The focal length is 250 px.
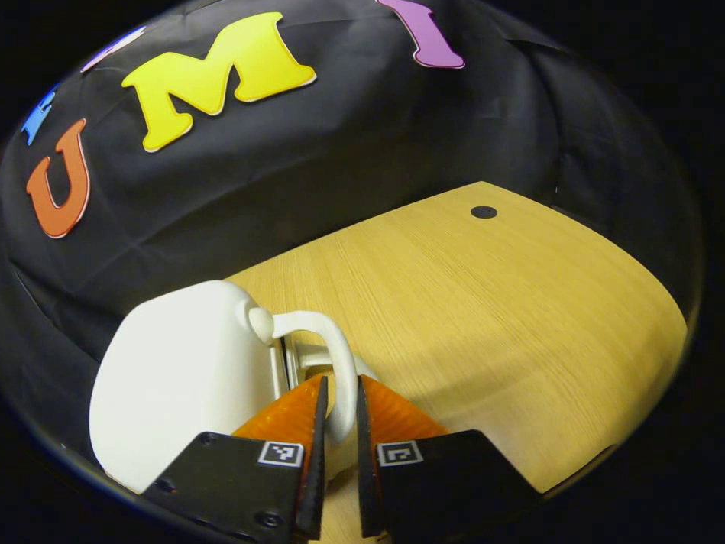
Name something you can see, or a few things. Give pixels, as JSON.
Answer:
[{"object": "small white hard-shell suitcase", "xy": [179, 380]}, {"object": "white loop handle", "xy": [337, 365]}]

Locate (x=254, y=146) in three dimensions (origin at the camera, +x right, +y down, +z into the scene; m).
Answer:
(-0.174, -0.237, 0.319)

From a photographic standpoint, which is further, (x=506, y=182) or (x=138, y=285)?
(x=506, y=182)

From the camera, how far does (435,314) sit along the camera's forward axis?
298 millimetres

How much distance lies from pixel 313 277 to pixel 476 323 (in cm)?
27.3

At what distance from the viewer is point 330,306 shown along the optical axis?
1.147ft

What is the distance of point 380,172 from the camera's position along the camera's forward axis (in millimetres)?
426

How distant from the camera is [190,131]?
10.05 inches

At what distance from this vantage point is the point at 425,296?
329 mm

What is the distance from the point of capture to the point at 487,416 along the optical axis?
0.172m

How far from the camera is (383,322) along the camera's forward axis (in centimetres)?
30.8

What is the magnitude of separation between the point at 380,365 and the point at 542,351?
0.195 metres

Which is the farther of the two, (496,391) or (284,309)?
(284,309)

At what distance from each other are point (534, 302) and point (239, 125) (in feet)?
1.744

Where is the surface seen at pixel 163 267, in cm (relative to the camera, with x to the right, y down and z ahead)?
(-40.7, -1.4, 37.3)

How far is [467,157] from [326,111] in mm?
333

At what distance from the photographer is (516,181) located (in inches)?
20.92

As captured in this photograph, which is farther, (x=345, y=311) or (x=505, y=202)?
(x=505, y=202)
